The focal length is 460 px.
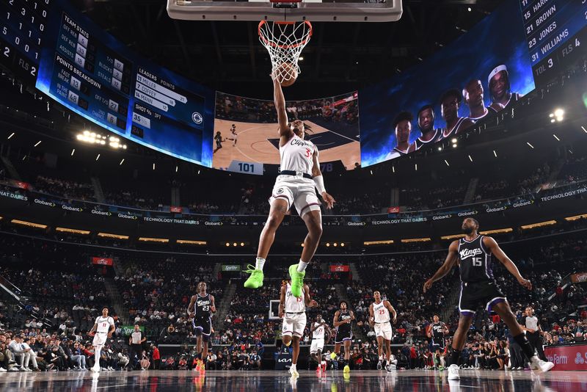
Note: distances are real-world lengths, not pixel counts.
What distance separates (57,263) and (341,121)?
22731mm

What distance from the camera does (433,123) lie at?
28.4 metres

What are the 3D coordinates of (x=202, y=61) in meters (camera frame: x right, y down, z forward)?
(-7.10, -10.55, 35.88)

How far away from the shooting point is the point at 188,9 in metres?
6.87

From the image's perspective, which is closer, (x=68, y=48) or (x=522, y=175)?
(x=68, y=48)

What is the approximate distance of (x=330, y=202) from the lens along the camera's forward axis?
7.04 metres

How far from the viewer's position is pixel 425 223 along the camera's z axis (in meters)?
36.7

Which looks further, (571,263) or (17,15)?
(571,263)

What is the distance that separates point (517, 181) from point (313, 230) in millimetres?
32693

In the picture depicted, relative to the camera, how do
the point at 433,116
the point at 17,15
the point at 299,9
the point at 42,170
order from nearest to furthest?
the point at 299,9 → the point at 17,15 → the point at 433,116 → the point at 42,170

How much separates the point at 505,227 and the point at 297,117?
17.5 m

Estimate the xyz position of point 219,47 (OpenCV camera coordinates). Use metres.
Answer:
(-5.18, -10.33, 31.83)

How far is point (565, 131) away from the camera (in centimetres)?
3156

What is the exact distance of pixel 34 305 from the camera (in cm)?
2662

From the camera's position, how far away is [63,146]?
3347 cm

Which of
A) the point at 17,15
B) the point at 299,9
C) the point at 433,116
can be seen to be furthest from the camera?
the point at 433,116

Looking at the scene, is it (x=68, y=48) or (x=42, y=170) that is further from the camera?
(x=42, y=170)

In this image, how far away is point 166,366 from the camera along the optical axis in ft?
76.8

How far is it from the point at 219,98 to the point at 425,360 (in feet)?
70.4

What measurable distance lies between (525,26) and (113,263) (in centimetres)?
3164

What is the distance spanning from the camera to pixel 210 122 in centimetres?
3153

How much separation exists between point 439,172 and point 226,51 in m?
20.5

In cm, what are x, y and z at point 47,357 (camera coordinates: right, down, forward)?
(-925, 608, 1720)
